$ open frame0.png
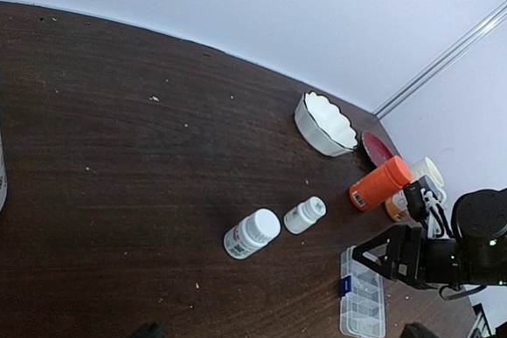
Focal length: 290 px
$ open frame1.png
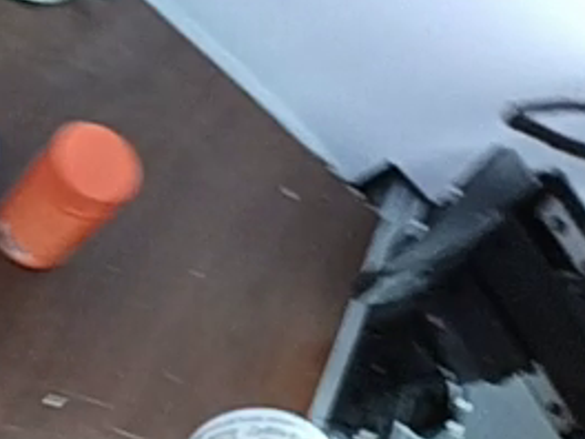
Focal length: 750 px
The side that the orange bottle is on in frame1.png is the left.
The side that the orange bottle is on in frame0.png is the right.
